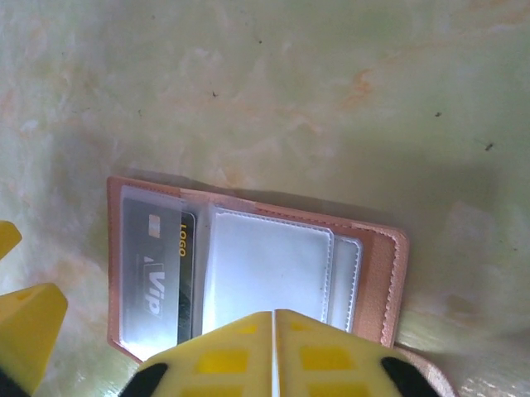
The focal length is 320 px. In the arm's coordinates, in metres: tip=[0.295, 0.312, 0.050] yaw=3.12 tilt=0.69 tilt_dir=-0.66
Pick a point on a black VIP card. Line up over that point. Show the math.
Black VIP card: pixel (159, 233)
Spot straight below the gripper: (320, 293)
Gap right in the image ≈ -0.081 m
Gap up in the image ≈ 0.017 m
Image right, in the arm's axes = (cos(yaw), sin(yaw)) = (cos(3.12), sin(3.12)) = (-1.000, 0.022)
Image up, in the arm's axes = (-sin(yaw), cos(yaw)) = (-0.022, -1.000)
Move = gap right · image right + gap up · image up = -0.081 · (-1.000, 0.022) + 0.017 · (-0.022, -1.000) = (0.081, -0.019) m
Goal = tip + move = (0.295, 0.312) + (0.081, -0.019) = (0.376, 0.293) m
Length of the move = √(0.081² + (-0.019)²) = 0.083 m
Already lined up (within 0.02 m)? 0.083 ≥ 0.02, so no
